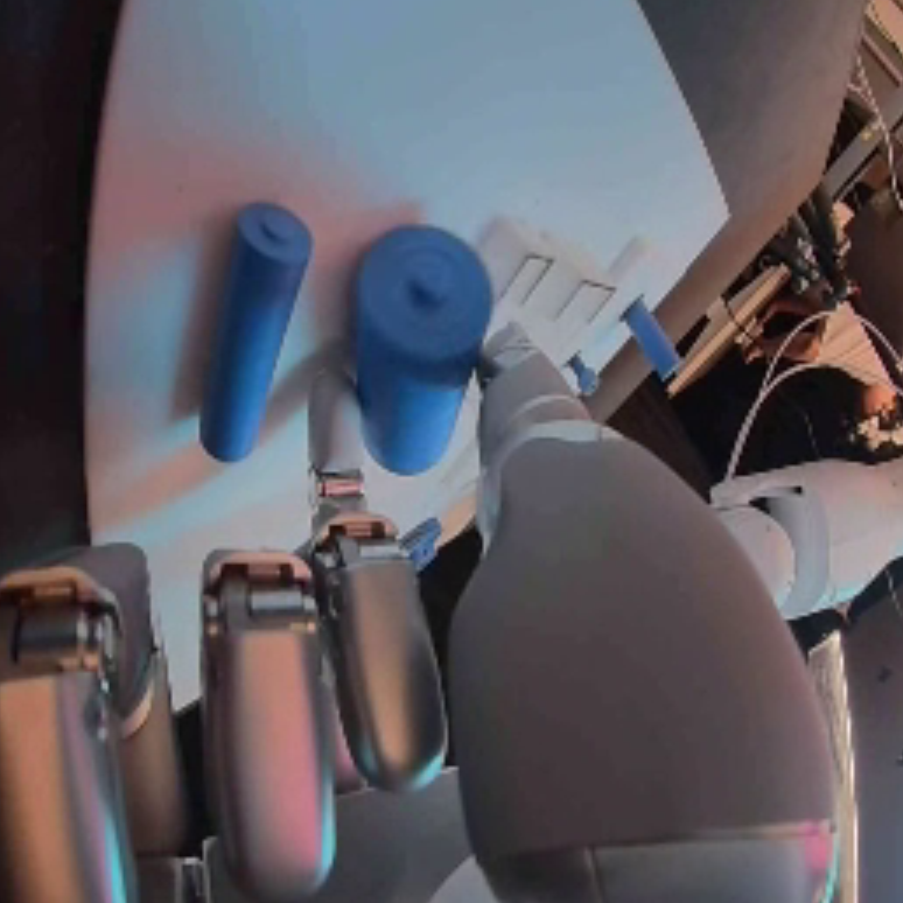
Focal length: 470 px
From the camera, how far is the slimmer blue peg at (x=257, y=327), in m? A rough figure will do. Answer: about 0.08 meters
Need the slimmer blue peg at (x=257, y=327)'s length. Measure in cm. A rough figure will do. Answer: about 5 centimeters
